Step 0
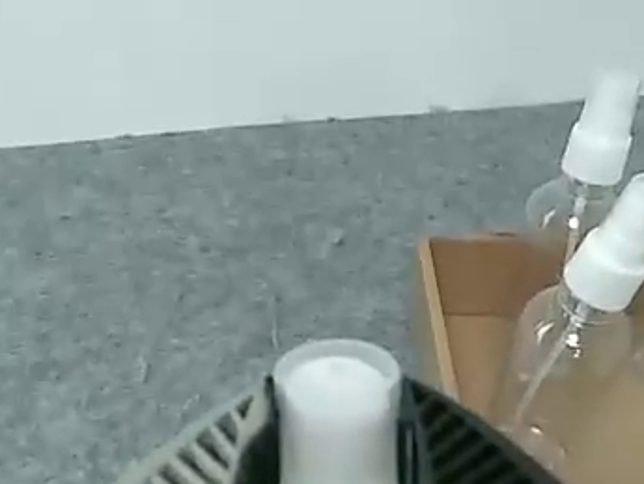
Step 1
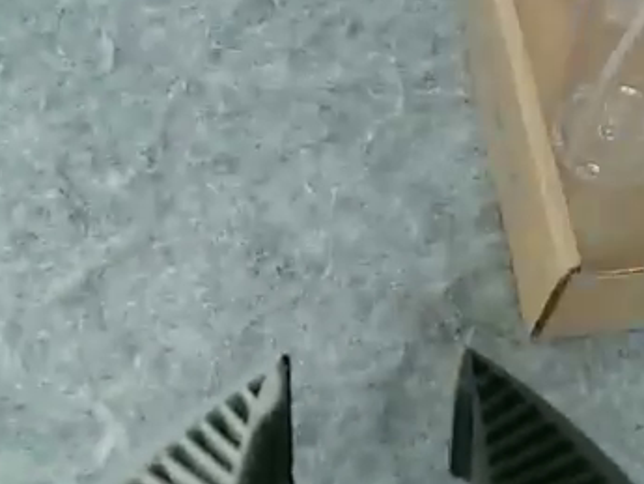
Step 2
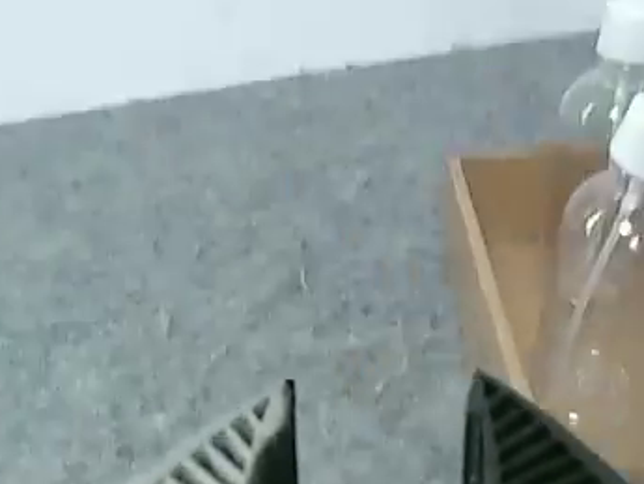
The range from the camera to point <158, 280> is 38.5 cm.
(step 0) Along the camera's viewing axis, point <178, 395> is 37.6 cm out.
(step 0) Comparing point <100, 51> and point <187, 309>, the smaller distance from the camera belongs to point <187, 309>.
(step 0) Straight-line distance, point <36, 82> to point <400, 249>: 22.8 cm.
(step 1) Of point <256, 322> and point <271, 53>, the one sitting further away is point <271, 53>.
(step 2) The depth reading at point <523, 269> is 36.9 cm.
